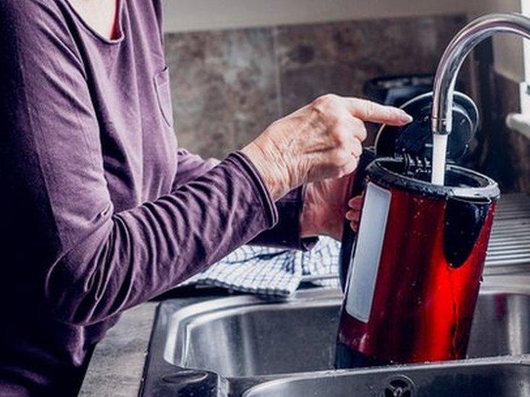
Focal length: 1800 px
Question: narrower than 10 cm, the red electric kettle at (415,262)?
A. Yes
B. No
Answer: B.

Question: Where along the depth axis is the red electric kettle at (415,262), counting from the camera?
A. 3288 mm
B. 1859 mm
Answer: B.

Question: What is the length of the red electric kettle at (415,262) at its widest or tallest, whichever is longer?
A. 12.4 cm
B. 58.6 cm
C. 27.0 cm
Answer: C.

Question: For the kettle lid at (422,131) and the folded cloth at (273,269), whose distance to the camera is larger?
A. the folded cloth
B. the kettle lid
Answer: A.

